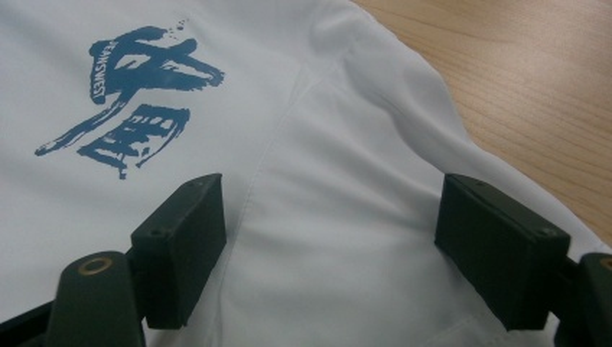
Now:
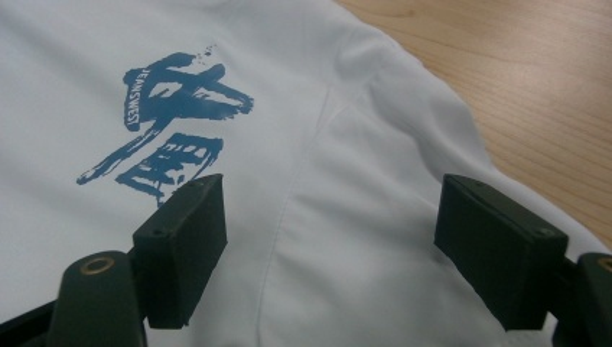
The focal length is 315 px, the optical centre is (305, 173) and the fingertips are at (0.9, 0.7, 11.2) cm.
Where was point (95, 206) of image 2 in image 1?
[56, 178]
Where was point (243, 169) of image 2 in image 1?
[211, 141]
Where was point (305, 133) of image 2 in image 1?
[277, 106]
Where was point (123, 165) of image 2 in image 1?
[86, 137]
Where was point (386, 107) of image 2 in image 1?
[360, 81]
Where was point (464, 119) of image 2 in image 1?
[439, 90]
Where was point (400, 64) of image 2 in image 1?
[374, 35]
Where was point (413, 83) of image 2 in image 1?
[388, 54]
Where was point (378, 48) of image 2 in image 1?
[353, 20]
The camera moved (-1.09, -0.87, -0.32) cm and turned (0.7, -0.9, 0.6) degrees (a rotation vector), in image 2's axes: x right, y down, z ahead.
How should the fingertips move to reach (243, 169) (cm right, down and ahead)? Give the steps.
Same point in image 1: (211, 141)
Lens distortion: small
With the camera's turn undone = (211, 141) rotated by (-0.7, 0.9, -0.6) degrees = (216, 146)
Disparity in x = 216 - 243 = -27 px
Pixels from centre = 216 - 305 = -89 px
Depth = (focal length × move right - pixels from centre × move ahead) / disparity = (315 × (-1.09) - (-89) × (-0.32)) / (-27) = (-343.35 - 28.48) / (-27) = -371.83 / (-27) = 13.8 cm
Right of the camera = (x - centre x) × depth / focal length = (243 - 305) × 13.8 / 315 = -2.7 cm
Down from the camera = (y - centre y) × depth / focal length = (169 - 173) × 13.8 / 315 = -0.2 cm
From the fingertips = (right, down, depth) - fingertips = (-2.7, -0.2, 13.8) - (0.9, 0.7, 11.2) = (-3.6, -0.9, 2.6) cm
Would the fingertips close on that exact spot? no
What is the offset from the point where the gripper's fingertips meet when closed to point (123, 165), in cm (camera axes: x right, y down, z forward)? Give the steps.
Same point in image 1: (86, 137)
Lens distortion: small
With the camera's turn undone = (86, 137) rotated by (-0.7, 0.9, -0.6) degrees = (93, 143)
Disparity in x = 93 - 123 = -30 px
Pixels from centre = 93 - 305 = -212 px
Depth = (focal length × move right - pixels from centre × move ahead) / disparity = (315 × (-1.09) - (-212) × (-0.32)) / (-30) = (-343.35 - 67.84) / (-30) = -411.19 / (-30) = 13.7 cm
Right of the camera = (x - centre x) × depth / focal length = (123 - 305) × 13.7 / 315 = -7.9 cm
Down from the camera = (y - centre y) × depth / focal length = (165 - 173) × 13.7 / 315 = -0.3 cm
From the fingertips = (right, down, depth) - fingertips = (-7.9, -0.3, 13.7) - (0.9, 0.7, 11.2) = (-8.8, -1.0, 2.5) cm
Would the fingertips close on that exact spot? no
